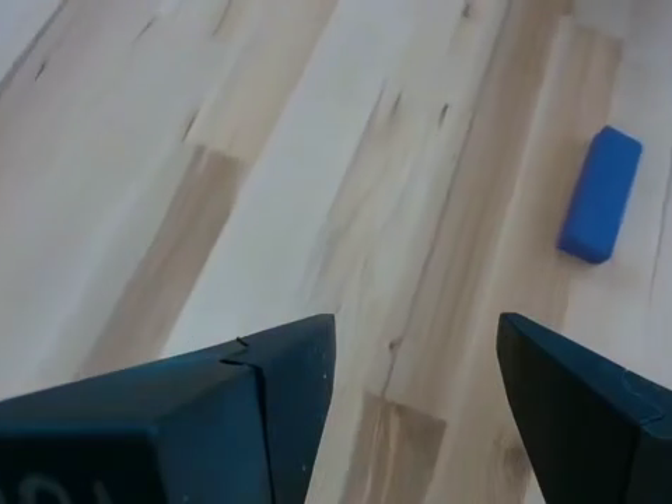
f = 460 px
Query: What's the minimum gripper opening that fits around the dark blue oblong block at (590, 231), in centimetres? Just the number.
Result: 2.7
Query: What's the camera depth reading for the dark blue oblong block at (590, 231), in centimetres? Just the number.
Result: 23.3
